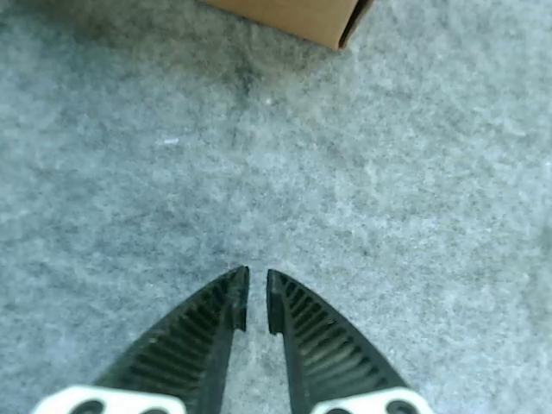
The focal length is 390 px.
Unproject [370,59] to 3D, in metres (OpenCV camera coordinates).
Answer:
(0.032, -0.055, 0.146)

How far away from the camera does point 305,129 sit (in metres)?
0.141

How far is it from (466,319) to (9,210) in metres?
0.160

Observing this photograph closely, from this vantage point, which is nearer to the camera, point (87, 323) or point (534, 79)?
point (87, 323)

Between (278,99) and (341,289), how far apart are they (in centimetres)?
7.2

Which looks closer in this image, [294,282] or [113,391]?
[113,391]

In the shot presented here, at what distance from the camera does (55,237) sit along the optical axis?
128 mm

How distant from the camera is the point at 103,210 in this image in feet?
0.429

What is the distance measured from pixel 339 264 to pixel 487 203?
6.0cm

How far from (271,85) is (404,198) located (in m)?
0.064

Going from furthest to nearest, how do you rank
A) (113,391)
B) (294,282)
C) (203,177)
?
(203,177) > (294,282) > (113,391)

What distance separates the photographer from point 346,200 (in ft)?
0.457

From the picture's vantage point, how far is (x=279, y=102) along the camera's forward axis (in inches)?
5.54

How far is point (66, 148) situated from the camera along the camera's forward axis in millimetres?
132

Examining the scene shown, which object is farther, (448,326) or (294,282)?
(448,326)

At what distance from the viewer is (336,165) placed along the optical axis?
140 mm

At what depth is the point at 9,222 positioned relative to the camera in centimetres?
12.7

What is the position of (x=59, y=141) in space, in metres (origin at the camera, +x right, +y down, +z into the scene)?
(-0.076, -0.022, 0.132)

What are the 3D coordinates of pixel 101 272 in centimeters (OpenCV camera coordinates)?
(-6.1, 2.1, 12.9)

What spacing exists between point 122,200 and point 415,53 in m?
0.119

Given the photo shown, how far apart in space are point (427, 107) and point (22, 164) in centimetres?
14.3

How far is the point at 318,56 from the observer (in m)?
0.144

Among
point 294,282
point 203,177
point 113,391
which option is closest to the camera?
point 113,391
